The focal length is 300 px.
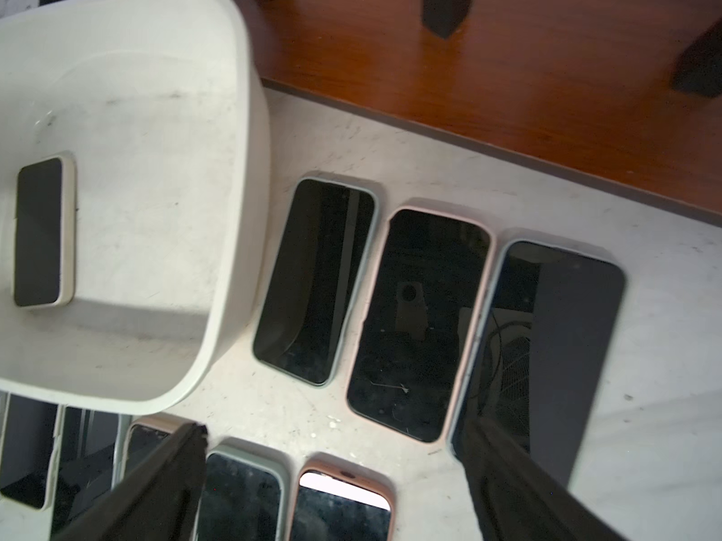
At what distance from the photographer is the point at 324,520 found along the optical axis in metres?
0.227

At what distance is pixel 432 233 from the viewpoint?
23.1 centimetres

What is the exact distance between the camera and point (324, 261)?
9.52 inches

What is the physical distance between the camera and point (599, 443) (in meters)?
0.212

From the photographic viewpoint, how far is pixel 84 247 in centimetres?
29.1

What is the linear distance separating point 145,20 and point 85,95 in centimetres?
14.9

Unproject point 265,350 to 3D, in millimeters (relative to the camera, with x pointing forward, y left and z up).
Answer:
(244, 80, -61)

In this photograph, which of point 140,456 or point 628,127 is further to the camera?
point 140,456

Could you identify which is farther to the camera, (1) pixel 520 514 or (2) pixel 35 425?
(2) pixel 35 425

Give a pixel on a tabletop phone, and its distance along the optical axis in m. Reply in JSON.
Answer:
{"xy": [344, 506], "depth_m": 0.225}

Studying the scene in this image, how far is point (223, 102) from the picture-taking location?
274 mm

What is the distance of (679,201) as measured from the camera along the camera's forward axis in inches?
7.98

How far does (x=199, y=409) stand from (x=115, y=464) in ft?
0.314

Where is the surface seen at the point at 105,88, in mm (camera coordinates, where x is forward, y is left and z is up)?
(290, 269, 179)

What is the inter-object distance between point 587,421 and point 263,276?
245 mm

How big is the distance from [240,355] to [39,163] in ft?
1.032

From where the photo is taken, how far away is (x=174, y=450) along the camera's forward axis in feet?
0.249

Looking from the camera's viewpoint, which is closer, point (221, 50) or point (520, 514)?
point (520, 514)
